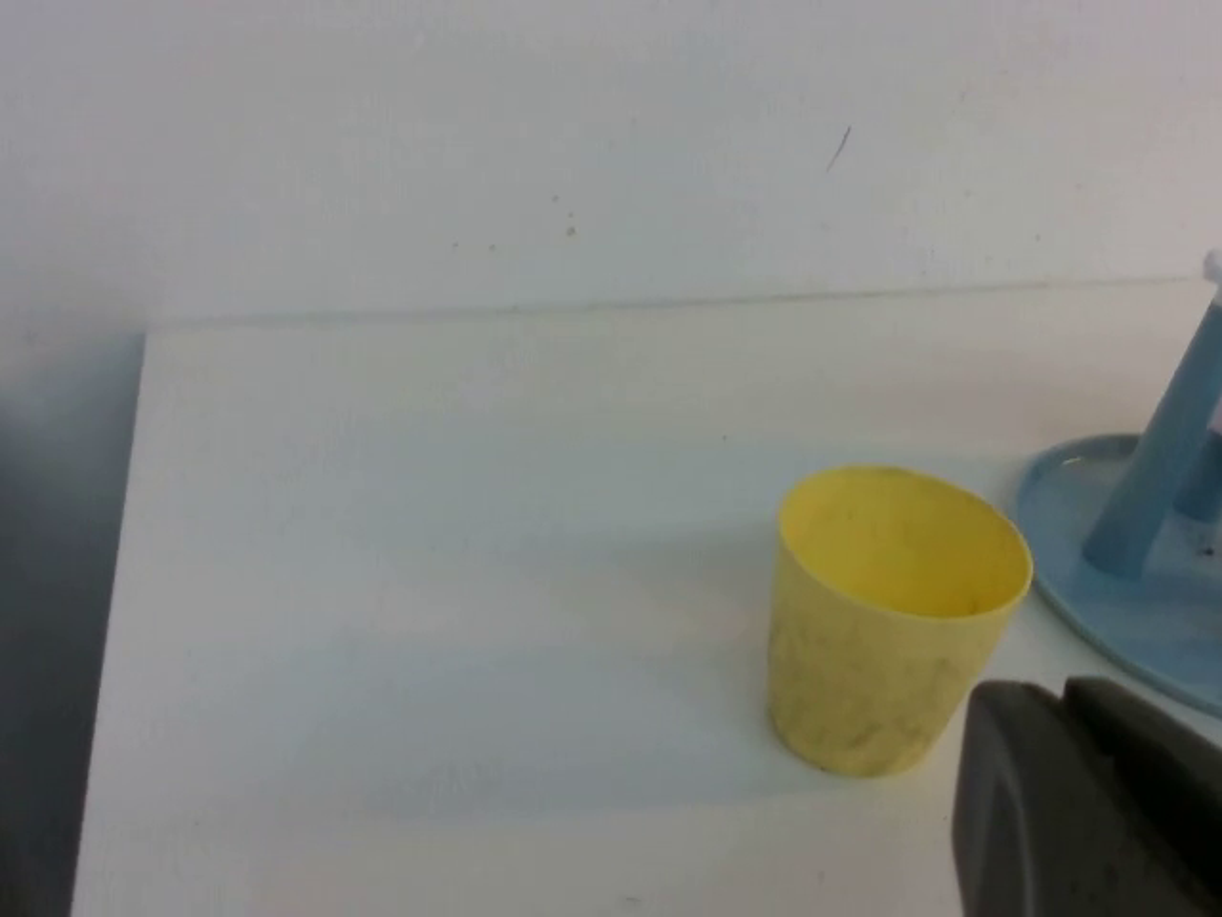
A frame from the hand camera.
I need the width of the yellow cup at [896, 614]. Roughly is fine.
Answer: 0.07m
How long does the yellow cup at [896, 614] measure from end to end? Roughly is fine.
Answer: 0.10m
